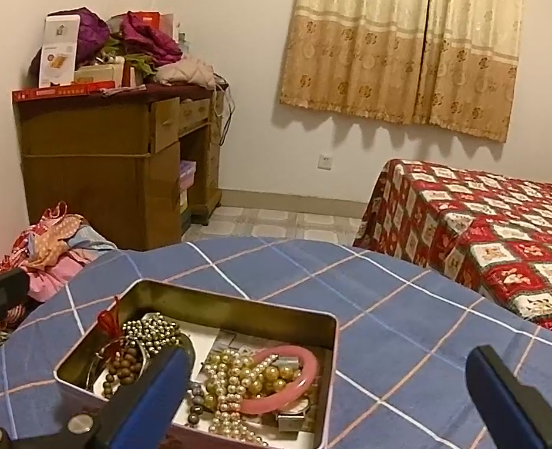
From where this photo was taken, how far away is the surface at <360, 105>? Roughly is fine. about 7 ft
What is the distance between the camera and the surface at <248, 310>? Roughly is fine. about 1 ft
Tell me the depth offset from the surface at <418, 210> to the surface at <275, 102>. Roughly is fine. about 4 ft
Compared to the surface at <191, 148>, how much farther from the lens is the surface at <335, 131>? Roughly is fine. about 1 ft
